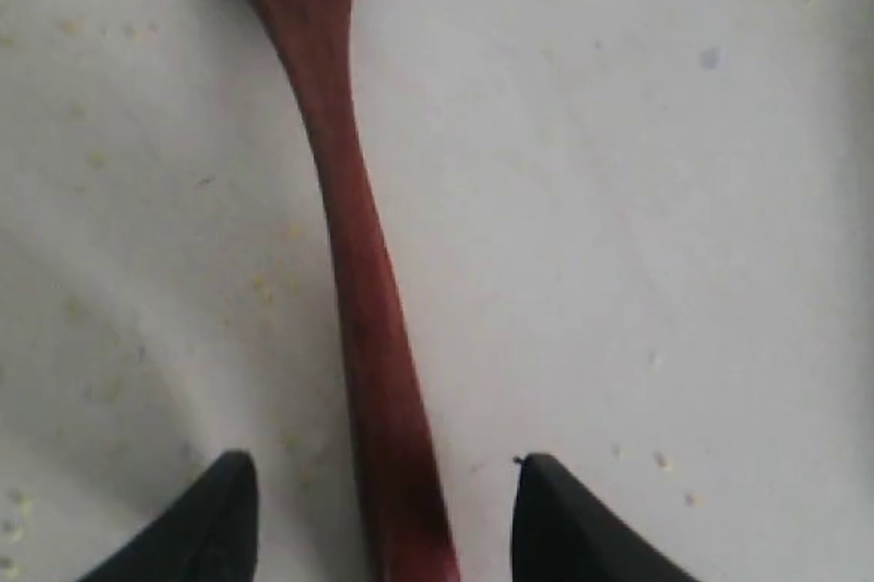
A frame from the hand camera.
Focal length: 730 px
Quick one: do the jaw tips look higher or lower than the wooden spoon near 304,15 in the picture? lower
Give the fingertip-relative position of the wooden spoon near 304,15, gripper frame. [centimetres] 1.5 centimetres left; 7.5 centimetres up; 3.8 centimetres forward
